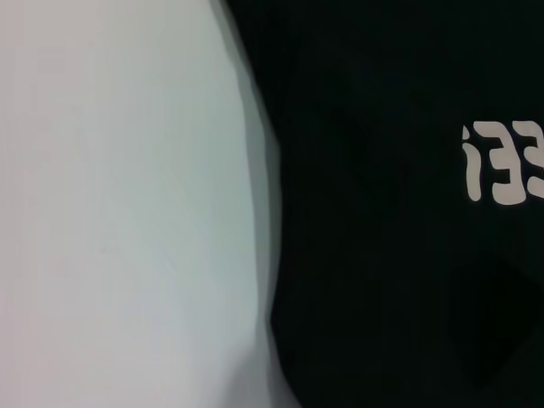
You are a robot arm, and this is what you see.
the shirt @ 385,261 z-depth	250 mm
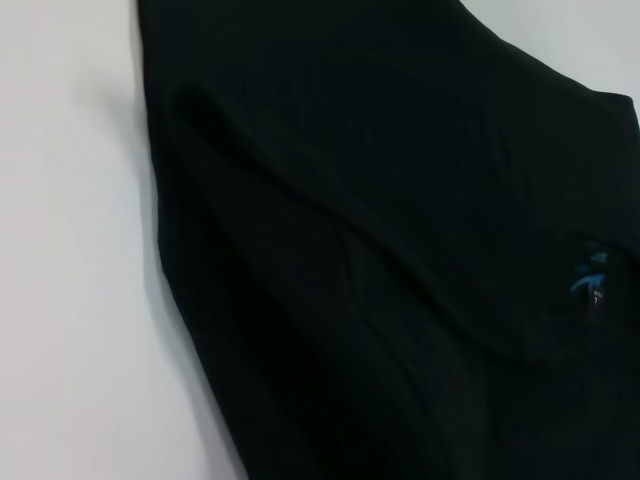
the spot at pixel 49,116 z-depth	210 mm
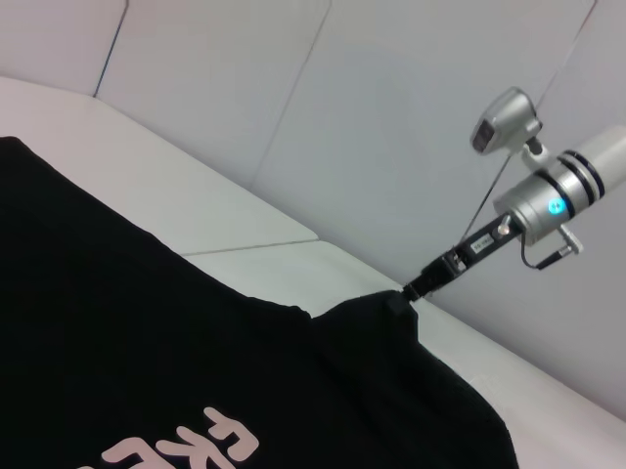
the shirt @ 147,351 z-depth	446 mm
